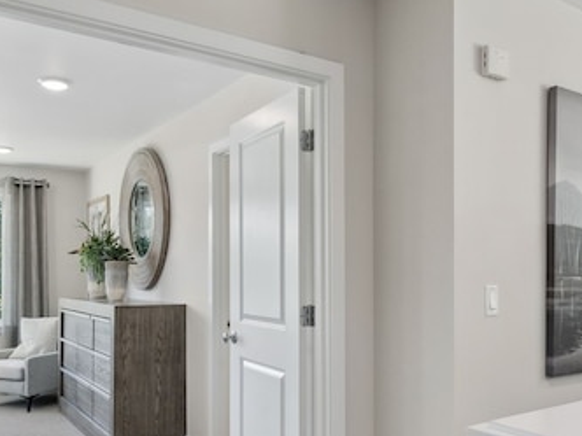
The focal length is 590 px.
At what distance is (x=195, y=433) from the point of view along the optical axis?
4.06m

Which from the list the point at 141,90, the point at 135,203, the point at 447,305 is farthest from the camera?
the point at 135,203

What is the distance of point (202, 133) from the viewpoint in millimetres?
4224

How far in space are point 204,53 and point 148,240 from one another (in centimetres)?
305

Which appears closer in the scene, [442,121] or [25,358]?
[442,121]

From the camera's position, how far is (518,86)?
7.72ft

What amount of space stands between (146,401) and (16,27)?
2.47 metres

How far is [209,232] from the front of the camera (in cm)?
395

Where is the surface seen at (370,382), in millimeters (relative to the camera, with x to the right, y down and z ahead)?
(341, 701, 2451)

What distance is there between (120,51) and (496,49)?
2.04 m

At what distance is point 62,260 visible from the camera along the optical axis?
6760 mm

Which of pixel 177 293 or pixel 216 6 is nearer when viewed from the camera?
pixel 216 6

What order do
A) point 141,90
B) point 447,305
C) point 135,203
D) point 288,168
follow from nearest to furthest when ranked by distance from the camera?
1. point 447,305
2. point 288,168
3. point 141,90
4. point 135,203

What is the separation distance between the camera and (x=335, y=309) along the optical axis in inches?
93.0

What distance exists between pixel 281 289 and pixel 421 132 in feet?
2.99

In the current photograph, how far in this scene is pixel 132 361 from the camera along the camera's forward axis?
4.08 metres

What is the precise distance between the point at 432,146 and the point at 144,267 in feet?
10.7

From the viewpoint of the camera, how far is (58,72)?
3693 mm

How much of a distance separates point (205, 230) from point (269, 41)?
199 centimetres

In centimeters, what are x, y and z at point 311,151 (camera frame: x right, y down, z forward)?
(9, -28, 251)

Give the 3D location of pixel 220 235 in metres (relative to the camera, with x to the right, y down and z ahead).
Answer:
(-0.46, 0.12, 3.91)

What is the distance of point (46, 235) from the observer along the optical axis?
260 inches
